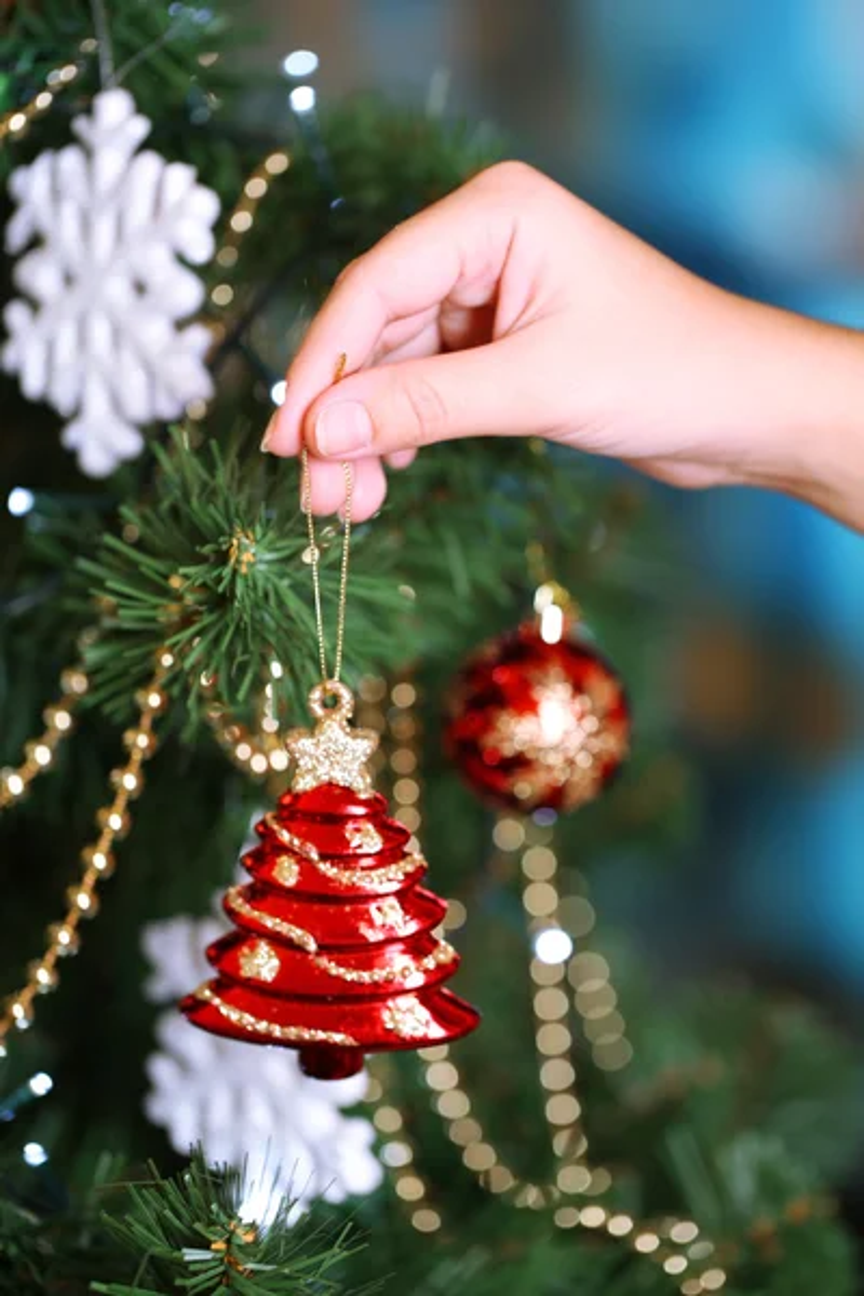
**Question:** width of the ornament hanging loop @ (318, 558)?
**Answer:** 1.0 centimetres

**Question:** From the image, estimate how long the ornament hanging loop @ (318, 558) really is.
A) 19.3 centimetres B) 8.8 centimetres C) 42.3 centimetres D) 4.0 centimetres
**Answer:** B)

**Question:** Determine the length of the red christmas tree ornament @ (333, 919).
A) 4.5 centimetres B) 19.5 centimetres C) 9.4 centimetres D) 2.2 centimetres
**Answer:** C)

